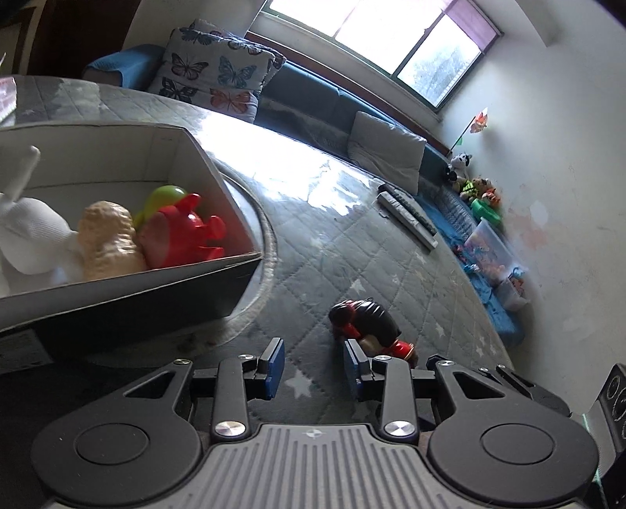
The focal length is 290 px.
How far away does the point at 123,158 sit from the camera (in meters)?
0.23

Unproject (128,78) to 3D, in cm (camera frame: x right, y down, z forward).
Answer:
(-77.6, -80.3, 80.3)

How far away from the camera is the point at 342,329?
9.00 inches

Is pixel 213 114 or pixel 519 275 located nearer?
pixel 213 114

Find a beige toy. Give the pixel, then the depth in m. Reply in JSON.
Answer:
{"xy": [105, 239], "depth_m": 0.142}

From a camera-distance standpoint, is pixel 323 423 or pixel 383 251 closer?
pixel 323 423

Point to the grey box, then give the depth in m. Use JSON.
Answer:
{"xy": [137, 309], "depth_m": 0.131}

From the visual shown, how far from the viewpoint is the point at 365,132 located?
176.1 cm

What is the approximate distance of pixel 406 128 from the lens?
2092 millimetres

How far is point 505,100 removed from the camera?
1.84 meters

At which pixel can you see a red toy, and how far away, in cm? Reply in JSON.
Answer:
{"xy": [183, 234], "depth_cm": 16.8}

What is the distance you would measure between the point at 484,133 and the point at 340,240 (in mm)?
2508

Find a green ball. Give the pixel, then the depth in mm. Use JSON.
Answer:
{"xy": [164, 195], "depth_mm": 201}

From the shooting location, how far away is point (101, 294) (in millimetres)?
107

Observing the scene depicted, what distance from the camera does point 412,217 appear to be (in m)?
0.57

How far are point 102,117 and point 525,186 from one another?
2376 millimetres

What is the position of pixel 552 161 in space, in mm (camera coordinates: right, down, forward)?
(1725, -823, 1483)

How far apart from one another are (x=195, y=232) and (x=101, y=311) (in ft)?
0.27

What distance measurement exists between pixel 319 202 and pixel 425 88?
2.90 m

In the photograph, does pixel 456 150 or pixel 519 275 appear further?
pixel 456 150

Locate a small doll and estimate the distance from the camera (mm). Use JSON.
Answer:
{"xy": [366, 319], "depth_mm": 227}

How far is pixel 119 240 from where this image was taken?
0.492 ft

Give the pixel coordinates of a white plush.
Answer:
(31,234)
